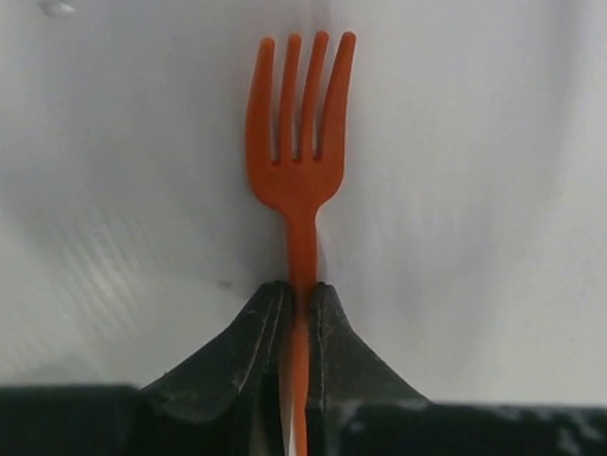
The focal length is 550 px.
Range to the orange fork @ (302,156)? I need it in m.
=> 0.123 m
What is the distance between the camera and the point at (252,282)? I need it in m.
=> 0.145 m
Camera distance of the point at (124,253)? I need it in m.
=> 0.131 m
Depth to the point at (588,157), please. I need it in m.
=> 0.143 m
